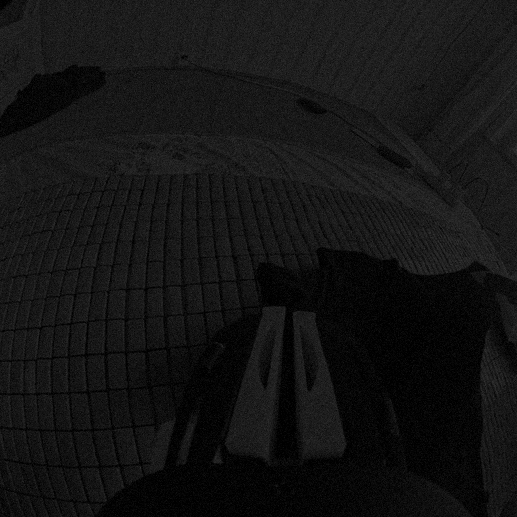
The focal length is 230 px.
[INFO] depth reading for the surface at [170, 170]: 439 mm.
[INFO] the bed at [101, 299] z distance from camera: 259 mm.
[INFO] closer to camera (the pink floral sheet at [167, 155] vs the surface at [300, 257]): The surface at [300, 257].
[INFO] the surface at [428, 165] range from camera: 1032 mm.
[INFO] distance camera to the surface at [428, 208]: 668 mm.
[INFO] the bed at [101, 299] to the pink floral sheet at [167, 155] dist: 344 mm.
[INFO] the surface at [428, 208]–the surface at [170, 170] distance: 788 mm.
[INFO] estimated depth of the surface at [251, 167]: 500 mm.
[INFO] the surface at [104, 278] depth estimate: 278 mm.
